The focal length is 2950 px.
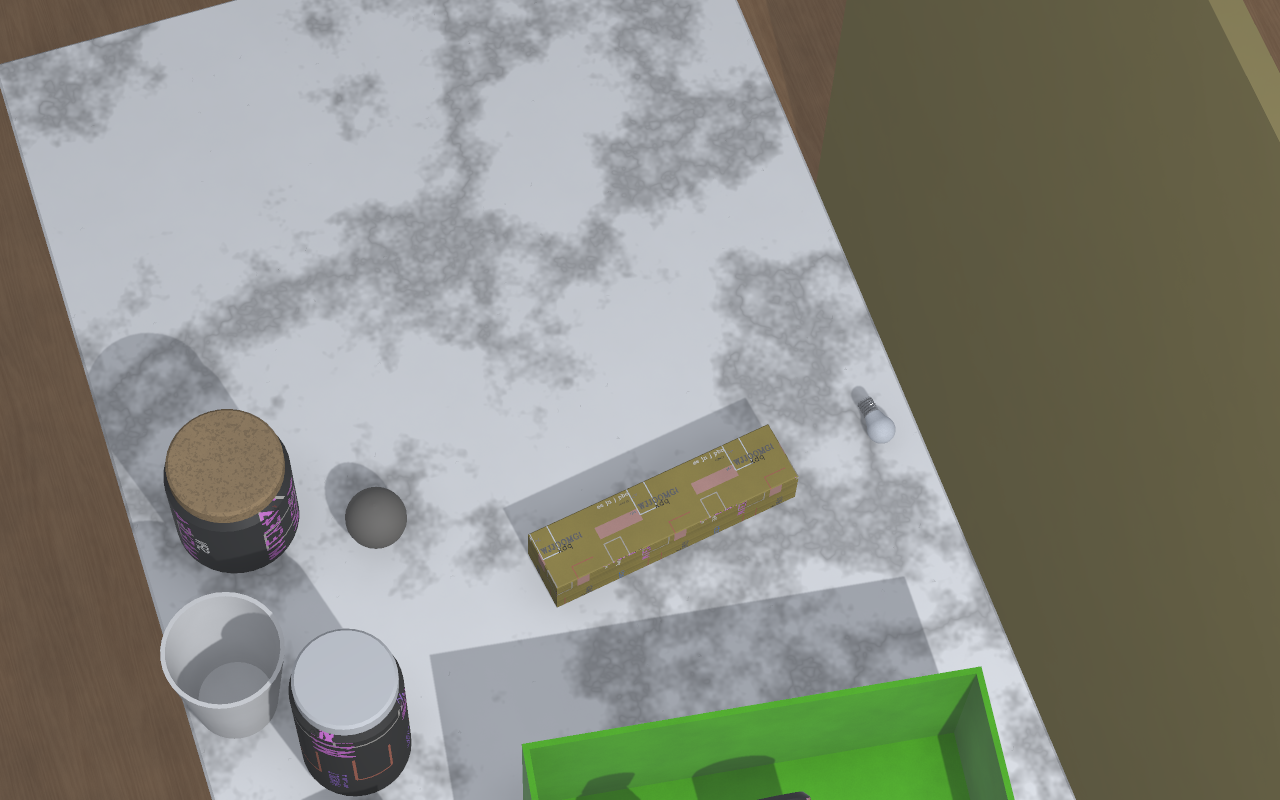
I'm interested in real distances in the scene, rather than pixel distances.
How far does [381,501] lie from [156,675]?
724 millimetres

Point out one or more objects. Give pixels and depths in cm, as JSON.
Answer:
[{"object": "jar", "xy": [350, 712], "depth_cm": 185.9}, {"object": "box", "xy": [662, 515], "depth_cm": 203.0}]

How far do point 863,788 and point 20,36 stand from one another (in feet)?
4.559

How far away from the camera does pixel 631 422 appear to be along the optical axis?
2.100m

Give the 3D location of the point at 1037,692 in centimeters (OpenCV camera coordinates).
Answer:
(35.5, 26.1, 263.5)

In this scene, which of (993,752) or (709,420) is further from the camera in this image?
(709,420)

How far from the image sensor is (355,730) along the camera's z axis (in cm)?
186.0

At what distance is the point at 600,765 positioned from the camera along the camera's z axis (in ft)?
6.316

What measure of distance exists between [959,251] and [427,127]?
1.673ft

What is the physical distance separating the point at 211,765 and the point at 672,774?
310mm

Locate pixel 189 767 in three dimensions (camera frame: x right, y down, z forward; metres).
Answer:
(-0.403, 0.328, 2.637)

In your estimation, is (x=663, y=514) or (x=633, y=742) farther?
(x=663, y=514)

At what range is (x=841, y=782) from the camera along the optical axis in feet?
6.518

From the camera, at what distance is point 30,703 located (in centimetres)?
265.9

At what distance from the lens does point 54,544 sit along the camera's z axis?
8.941ft

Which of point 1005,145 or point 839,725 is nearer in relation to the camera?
point 839,725

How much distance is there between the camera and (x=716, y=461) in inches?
80.63

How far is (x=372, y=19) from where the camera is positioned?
2.237 metres
